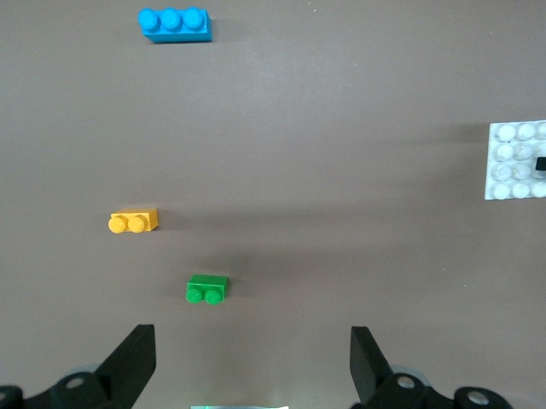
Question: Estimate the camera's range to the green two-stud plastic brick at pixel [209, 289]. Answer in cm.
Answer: 55.6 cm

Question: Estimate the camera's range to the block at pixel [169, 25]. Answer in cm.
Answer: 46.1 cm

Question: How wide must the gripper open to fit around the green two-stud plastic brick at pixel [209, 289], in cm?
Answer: 6.5 cm

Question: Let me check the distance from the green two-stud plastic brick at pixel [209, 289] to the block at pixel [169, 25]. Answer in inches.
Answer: 16.0 in

